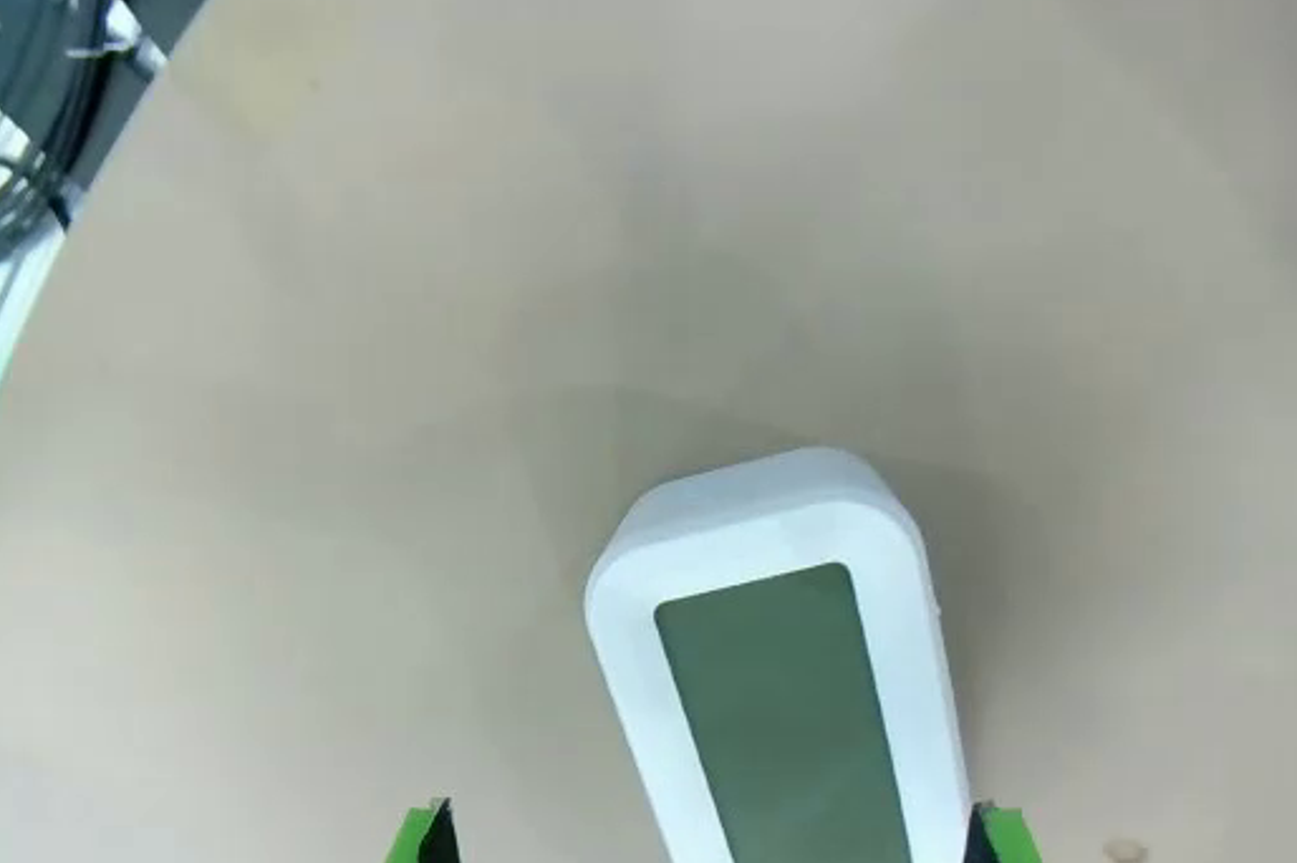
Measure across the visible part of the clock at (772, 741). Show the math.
Actual size ≈ 6.9 cm
Endpoints: (642, 774), (950, 698)
Size in the image = √((950 - 642)² + (774 - 698)²) = 317 px
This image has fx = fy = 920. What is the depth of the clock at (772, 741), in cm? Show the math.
Depth = focal length · actual size / size in the image = 920 · 6.9 / 317 = 20.0 cm
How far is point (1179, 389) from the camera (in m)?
0.199
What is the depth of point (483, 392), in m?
0.220
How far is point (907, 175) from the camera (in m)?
0.191
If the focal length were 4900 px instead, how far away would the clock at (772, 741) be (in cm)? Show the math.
Depth = focal length · actual size / size in the image = 4900 · 6.9 / 317 = 106.7 cm
